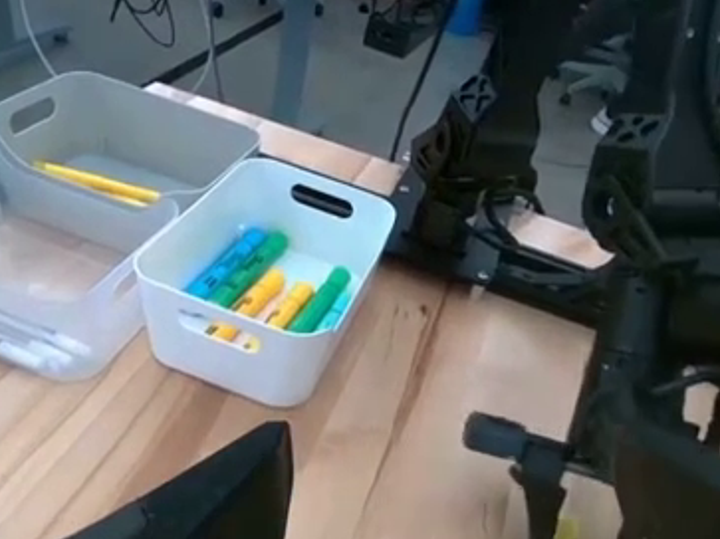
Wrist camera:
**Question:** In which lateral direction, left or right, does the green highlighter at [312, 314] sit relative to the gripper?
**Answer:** left

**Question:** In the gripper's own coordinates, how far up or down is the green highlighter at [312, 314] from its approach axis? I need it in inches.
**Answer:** 3.8 down

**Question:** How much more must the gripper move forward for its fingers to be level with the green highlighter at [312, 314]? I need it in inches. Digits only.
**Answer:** 15.4

